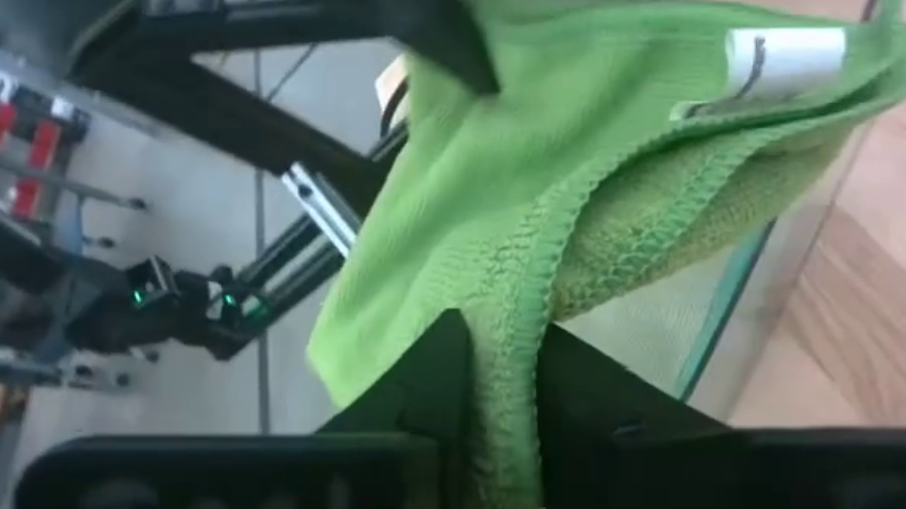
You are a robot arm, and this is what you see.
> Along the camera's axes (x right, y up, z backward), how many centimetres is the small white tag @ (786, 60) from the gripper's fingertips in x, in y, and in z? Make each value positive if it lies on that axis's positive side of the fingertips.
(6.0, 5.4, 0.7)
